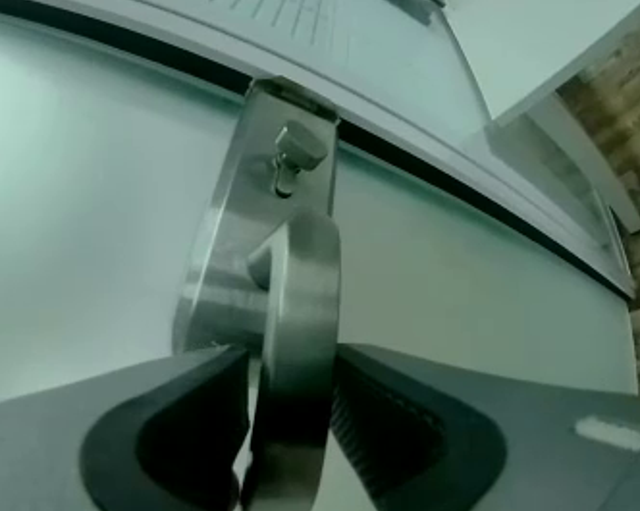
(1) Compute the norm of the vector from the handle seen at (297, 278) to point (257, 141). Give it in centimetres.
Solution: about 9 centimeters
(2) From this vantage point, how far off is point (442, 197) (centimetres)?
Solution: about 26 centimeters
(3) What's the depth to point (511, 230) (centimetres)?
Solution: about 33 centimeters
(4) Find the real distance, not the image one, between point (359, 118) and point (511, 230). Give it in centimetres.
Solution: about 25 centimeters
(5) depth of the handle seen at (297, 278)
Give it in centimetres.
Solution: about 10 centimeters
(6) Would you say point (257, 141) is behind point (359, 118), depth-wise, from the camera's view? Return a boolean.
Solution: false
